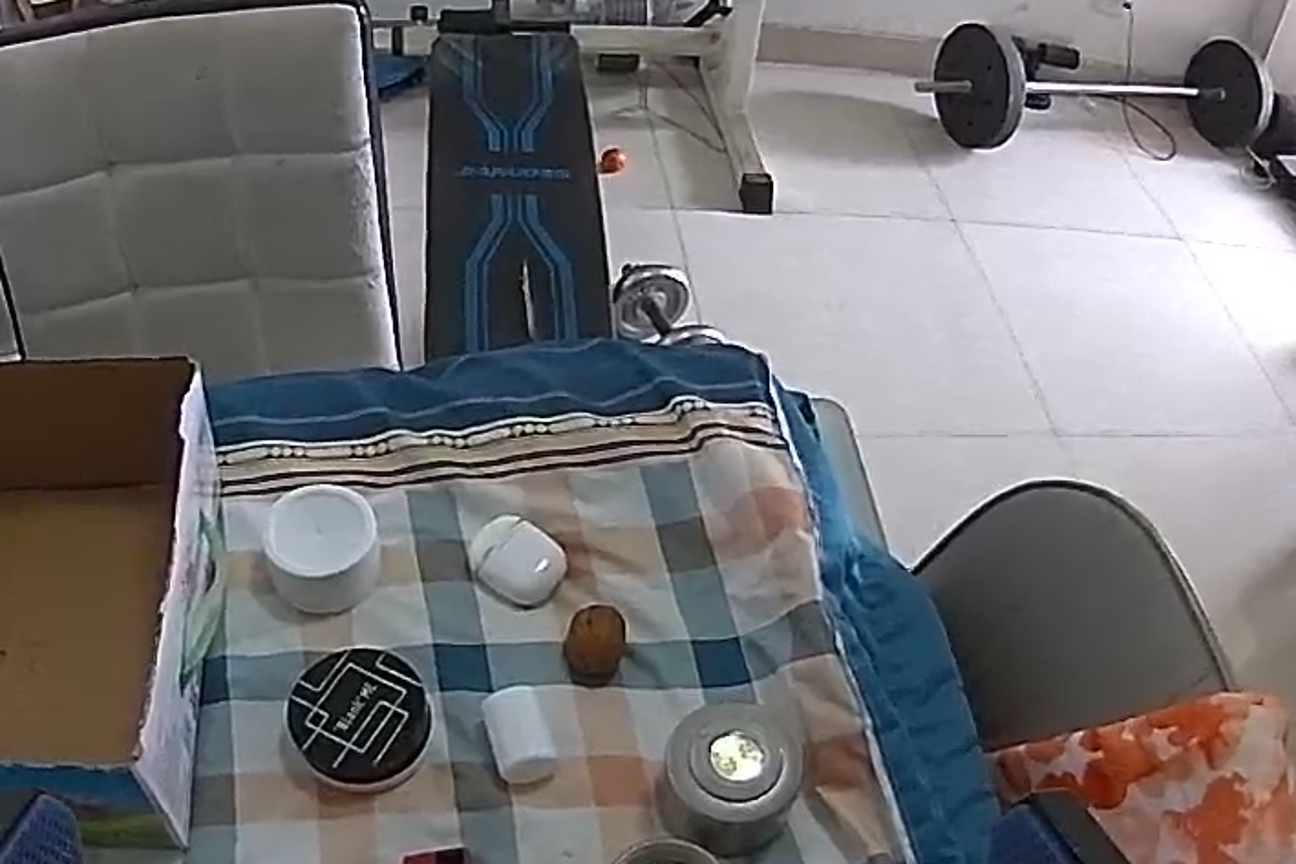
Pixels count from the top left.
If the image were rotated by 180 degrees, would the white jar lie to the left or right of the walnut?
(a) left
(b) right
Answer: b
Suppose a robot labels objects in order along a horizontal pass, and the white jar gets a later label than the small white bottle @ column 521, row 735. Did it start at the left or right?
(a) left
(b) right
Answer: b
